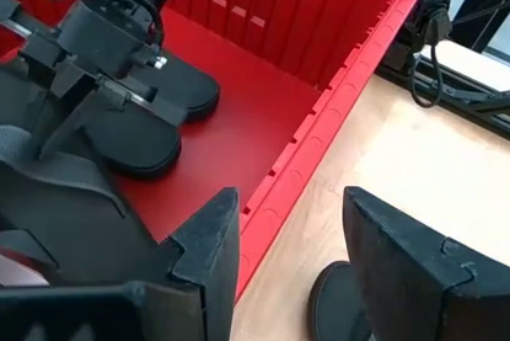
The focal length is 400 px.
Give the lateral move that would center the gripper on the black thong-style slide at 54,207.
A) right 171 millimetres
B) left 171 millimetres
B

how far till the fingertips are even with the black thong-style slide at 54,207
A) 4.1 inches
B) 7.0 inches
B

